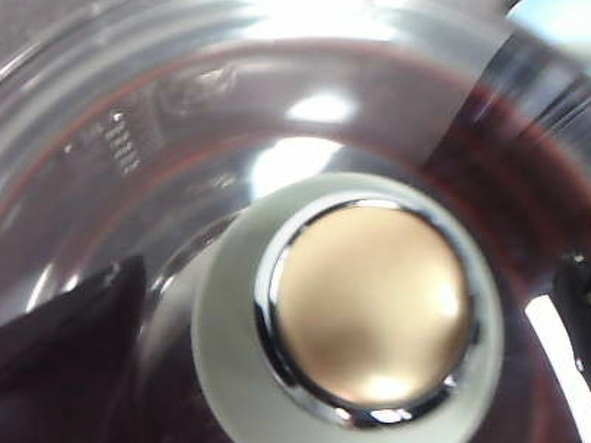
What is the lateral distance, with direction, from the gripper tips to the knob at (364, 306)?
-> 2 mm right
Compute the depth of the knob at (364, 306) in camera coordinates.
1) 126 mm
2) 181 mm
-> 1) 126 mm
